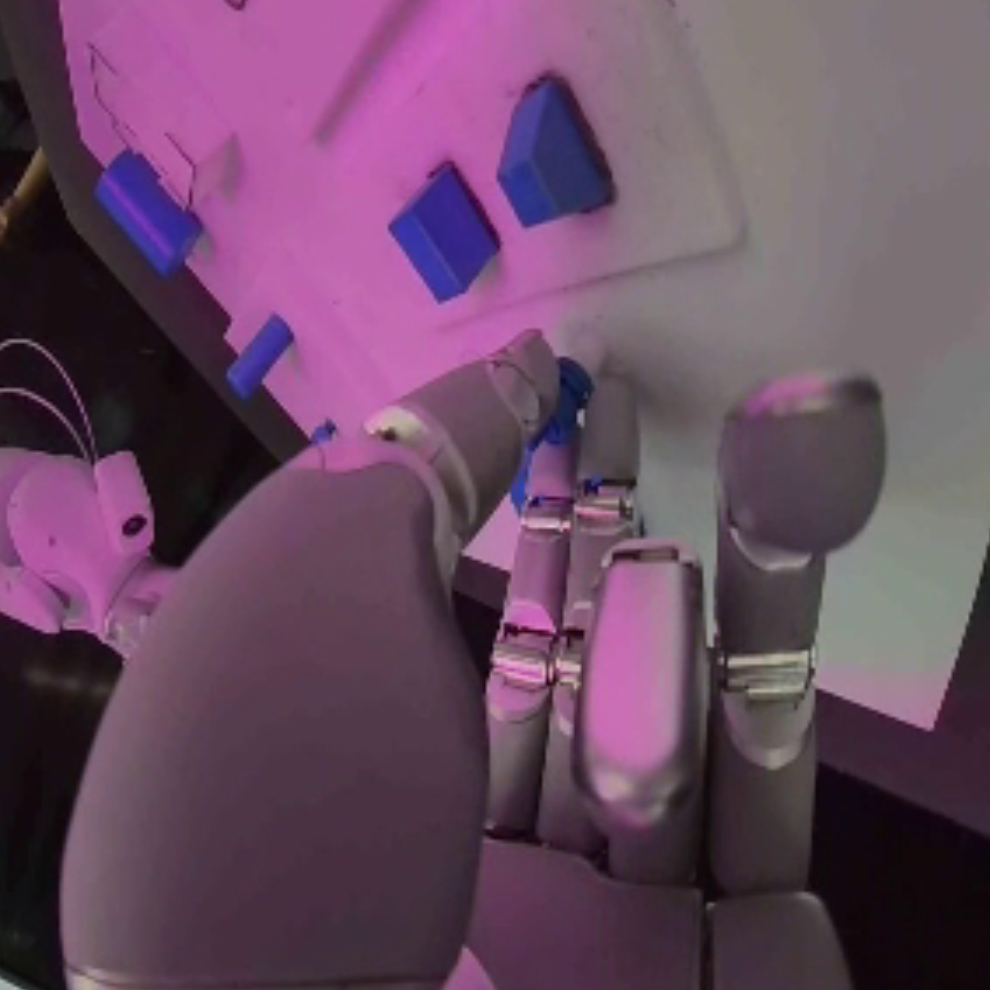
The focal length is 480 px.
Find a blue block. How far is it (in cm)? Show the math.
Pixel: (442, 229)
Endpoints: (419, 194), (475, 278)
Size in pixels = sqrt((475 - 419)^2 + (278 - 194)^2) = 101 px
Actual size: about 2.1 cm
Depth = focal length * actual size / size in pixels = 480 * 2.1 / 101 = 10.0 cm
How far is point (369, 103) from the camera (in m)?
0.10
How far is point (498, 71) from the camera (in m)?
0.08
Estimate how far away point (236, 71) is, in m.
0.12
